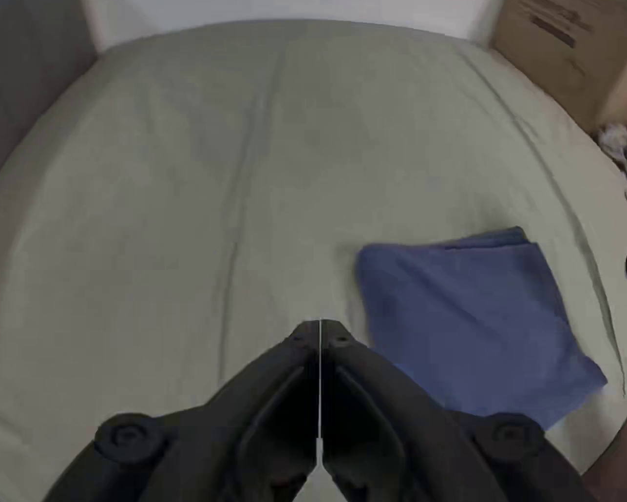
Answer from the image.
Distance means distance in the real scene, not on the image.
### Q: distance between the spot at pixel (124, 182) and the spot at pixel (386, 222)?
roughly 31.9 centimetres

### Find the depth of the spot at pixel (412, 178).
roughly 31.6 centimetres

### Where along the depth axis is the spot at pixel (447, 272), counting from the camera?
roughly 24.9 centimetres

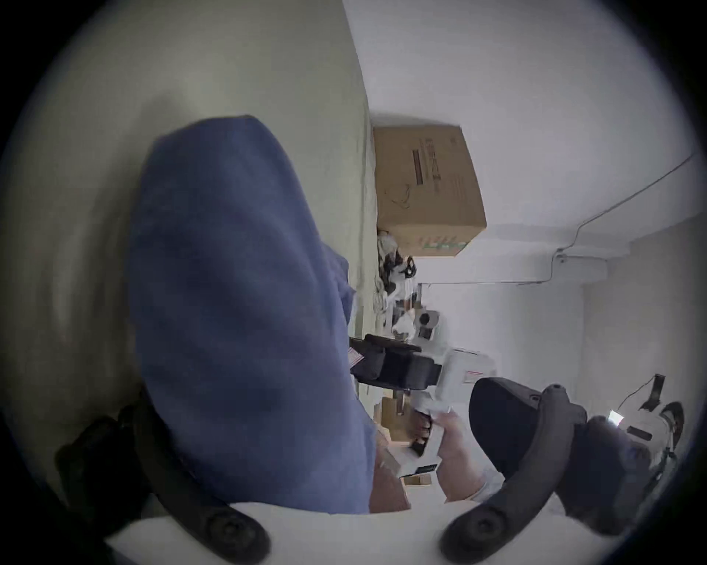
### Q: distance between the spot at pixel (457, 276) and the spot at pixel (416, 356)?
roughly 329.6 centimetres

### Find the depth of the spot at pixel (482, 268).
roughly 301.4 centimetres

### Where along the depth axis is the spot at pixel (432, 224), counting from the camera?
roughly 80.3 centimetres

